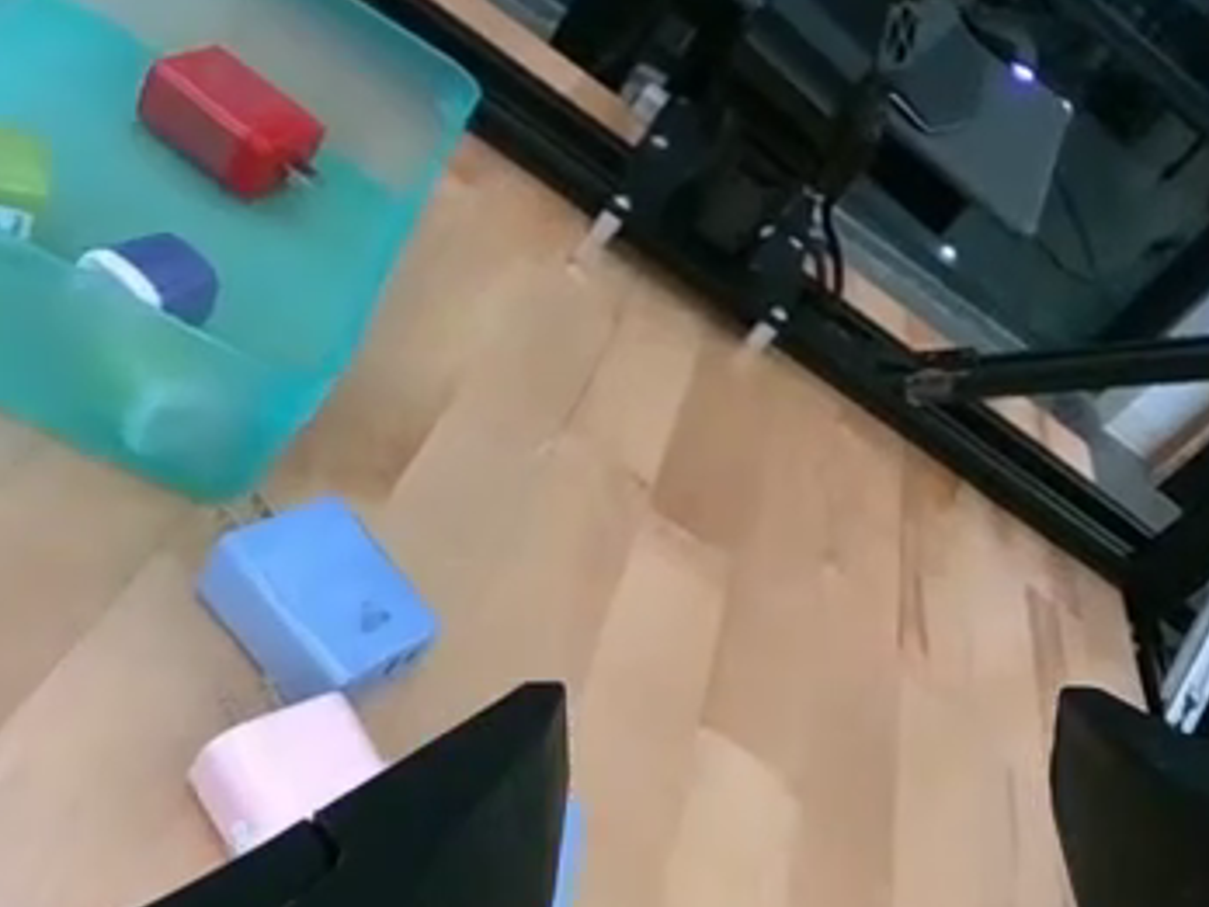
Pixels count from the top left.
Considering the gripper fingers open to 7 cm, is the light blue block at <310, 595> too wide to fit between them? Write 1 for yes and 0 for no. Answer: 0
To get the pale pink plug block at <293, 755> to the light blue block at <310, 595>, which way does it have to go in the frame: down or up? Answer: up
